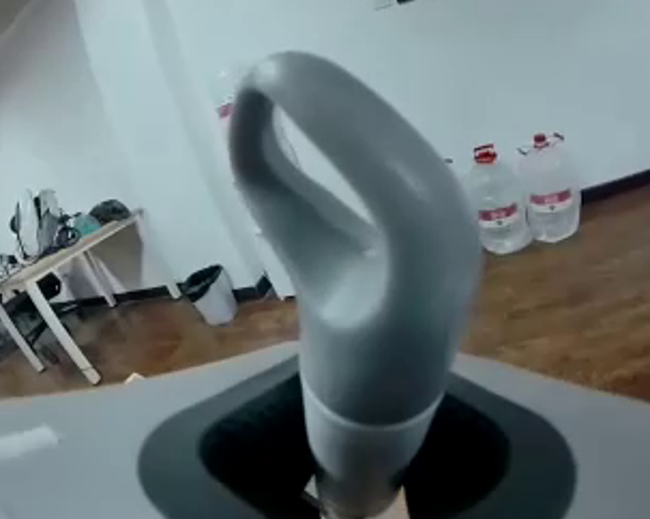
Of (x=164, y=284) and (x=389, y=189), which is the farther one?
(x=164, y=284)

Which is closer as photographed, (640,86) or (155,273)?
(640,86)

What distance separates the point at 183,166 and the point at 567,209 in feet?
6.70

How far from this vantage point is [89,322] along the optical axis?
2.79 metres

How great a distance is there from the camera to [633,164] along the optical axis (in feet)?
4.20

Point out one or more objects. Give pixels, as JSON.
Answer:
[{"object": "grey loop handle", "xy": [346, 243]}]

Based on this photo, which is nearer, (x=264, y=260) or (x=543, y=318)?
(x=543, y=318)

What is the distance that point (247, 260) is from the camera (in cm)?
198.0

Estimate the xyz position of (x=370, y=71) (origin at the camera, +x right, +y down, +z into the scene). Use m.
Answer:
(0.211, -0.934, 1.431)

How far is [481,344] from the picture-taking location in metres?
1.12

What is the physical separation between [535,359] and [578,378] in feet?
0.52

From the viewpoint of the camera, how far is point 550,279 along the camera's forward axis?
3.892 feet

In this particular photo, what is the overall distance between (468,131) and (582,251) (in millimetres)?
813

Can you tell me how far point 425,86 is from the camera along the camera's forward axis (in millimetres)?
1395

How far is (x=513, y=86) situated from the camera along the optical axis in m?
1.27

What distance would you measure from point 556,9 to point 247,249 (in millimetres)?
2155

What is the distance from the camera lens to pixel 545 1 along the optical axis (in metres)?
1.00

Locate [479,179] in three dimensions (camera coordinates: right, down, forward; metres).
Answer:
(0.735, -0.365, 1.399)
